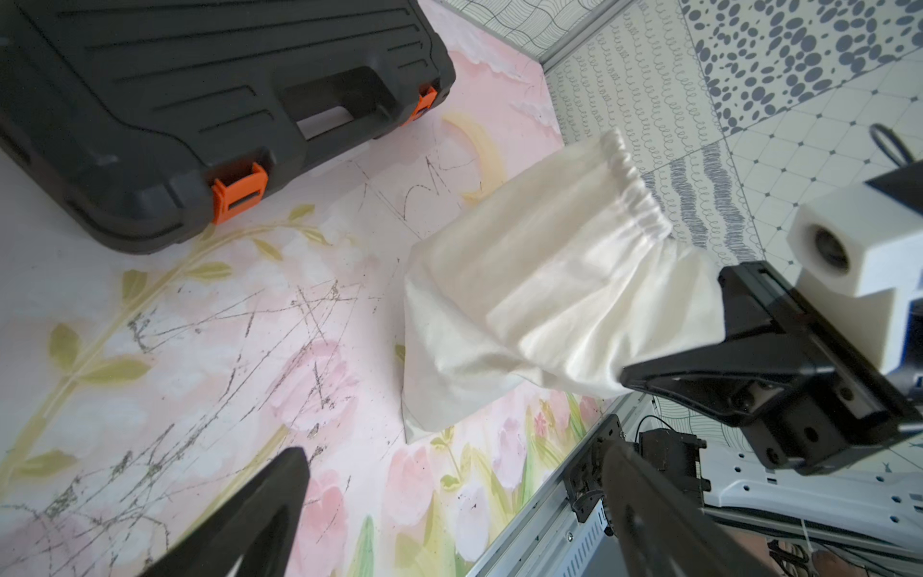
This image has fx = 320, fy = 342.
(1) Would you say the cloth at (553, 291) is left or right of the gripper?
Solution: right
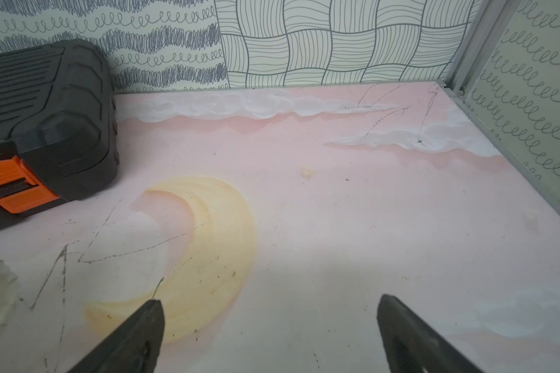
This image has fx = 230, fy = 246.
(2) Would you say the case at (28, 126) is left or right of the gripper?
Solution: left
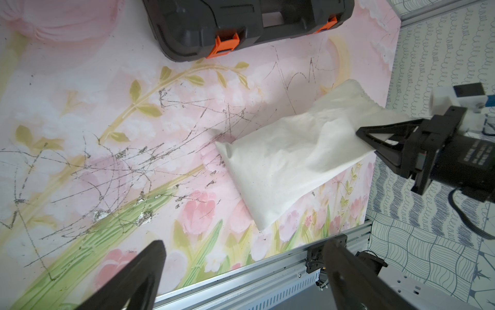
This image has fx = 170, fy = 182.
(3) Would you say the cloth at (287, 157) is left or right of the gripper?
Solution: right
